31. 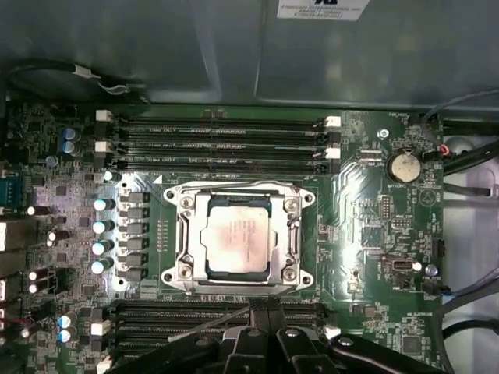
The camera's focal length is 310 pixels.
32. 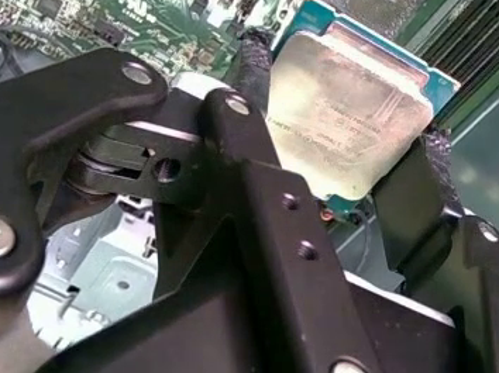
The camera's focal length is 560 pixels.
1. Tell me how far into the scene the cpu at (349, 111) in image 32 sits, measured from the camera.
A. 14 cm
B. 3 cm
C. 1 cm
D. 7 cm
A
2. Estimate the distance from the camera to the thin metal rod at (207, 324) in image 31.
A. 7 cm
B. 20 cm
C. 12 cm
B
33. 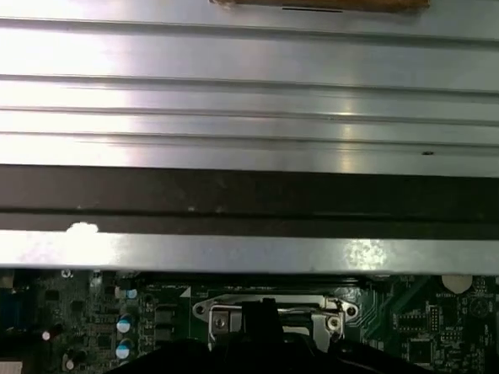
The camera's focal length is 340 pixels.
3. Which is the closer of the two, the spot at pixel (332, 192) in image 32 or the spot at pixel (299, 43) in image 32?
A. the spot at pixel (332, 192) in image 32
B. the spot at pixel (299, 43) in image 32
B
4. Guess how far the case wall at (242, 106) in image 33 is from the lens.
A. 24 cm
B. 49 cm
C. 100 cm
A
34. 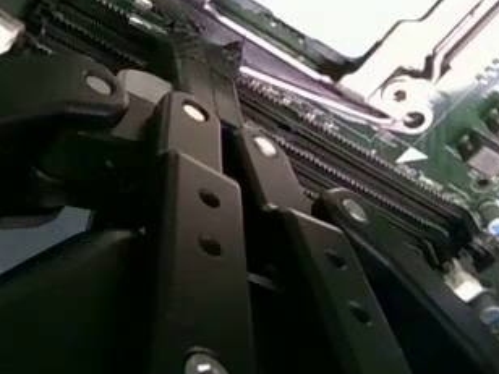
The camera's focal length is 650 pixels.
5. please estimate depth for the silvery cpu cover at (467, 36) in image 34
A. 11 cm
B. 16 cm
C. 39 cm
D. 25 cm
B
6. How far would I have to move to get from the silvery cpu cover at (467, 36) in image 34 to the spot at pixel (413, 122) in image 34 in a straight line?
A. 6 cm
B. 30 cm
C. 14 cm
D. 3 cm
D
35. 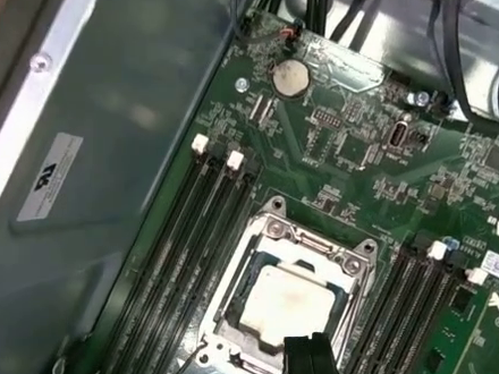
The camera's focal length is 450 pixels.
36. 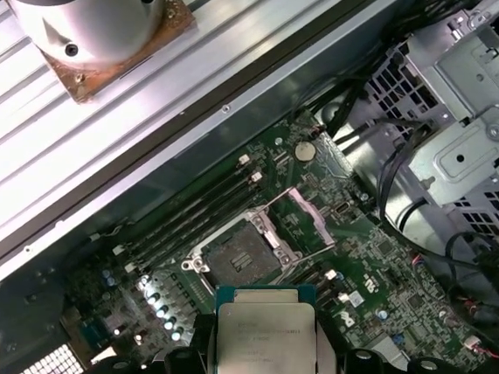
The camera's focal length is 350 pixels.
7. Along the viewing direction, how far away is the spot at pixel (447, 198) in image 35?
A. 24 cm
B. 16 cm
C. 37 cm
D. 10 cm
A
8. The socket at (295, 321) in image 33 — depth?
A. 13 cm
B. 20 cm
B
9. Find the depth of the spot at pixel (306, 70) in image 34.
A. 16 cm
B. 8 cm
A
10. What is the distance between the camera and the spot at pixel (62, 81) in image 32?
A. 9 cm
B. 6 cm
A
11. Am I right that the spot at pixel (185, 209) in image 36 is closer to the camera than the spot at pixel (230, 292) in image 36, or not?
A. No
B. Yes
A
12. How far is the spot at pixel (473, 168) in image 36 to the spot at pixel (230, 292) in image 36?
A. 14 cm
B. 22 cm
B
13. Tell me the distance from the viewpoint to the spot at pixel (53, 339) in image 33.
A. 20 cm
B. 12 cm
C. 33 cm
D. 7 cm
A
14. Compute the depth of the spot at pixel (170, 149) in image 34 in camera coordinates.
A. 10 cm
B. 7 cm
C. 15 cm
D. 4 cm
A
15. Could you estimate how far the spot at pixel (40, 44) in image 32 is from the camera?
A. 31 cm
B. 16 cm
A
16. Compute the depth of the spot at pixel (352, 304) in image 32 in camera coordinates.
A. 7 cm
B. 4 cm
A
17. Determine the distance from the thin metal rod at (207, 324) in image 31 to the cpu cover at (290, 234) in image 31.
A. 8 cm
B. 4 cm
A
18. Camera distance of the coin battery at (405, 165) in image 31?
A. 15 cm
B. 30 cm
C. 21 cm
C
